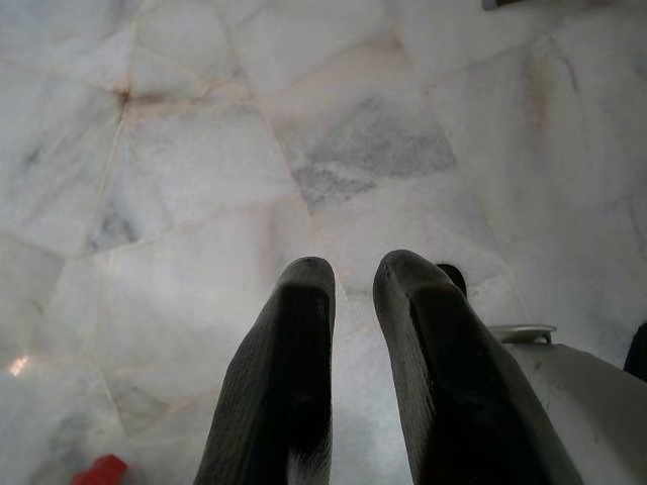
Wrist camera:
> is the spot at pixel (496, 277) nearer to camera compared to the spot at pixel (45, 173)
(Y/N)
Y
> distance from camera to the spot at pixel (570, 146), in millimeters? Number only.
647
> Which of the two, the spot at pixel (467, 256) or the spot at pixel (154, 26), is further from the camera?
spot at pixel (154, 26)
